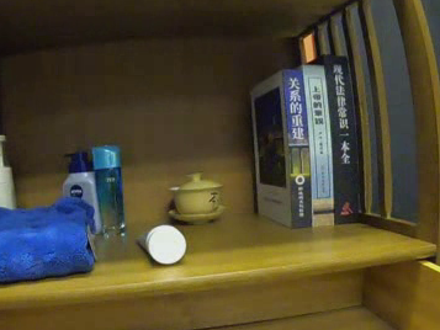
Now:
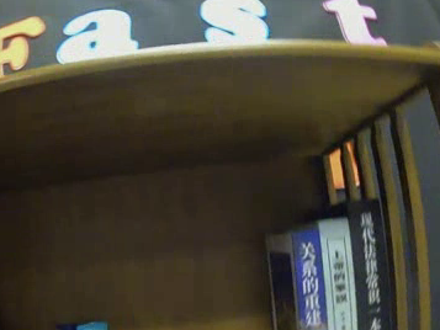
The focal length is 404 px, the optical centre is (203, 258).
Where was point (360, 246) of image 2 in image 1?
[333, 86]
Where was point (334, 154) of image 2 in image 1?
[308, 36]
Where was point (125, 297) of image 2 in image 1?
[126, 140]
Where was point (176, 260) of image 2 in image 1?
[172, 109]
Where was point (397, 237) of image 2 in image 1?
[361, 84]
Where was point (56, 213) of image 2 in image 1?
[66, 70]
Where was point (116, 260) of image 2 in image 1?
[119, 108]
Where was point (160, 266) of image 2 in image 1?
[158, 114]
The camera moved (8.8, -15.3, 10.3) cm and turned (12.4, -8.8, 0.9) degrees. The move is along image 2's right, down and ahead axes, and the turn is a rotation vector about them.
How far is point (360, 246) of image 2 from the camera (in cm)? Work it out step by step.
In image 1: (333, 86)
Lens distortion: too large to triangulate
Estimated depth ≈ 41.7 cm
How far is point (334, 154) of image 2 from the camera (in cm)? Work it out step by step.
In image 1: (308, 36)
Lens distortion: too large to triangulate
Estimated depth ≈ 58.9 cm
